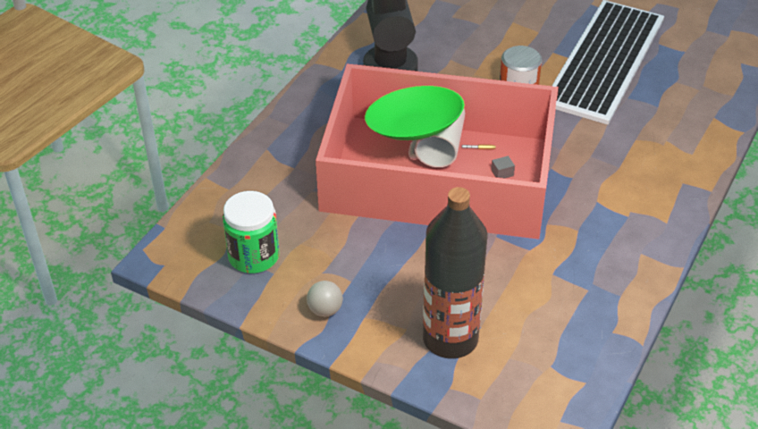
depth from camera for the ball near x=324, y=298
1.85 metres

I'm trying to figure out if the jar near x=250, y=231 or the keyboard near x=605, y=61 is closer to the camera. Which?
the jar

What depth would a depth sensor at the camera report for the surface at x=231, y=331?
1.89 metres

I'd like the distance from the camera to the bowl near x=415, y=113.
2.10 metres

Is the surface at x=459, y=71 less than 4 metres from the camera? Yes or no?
yes

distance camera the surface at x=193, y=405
2.59 metres

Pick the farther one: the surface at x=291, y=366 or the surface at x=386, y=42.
the surface at x=291, y=366

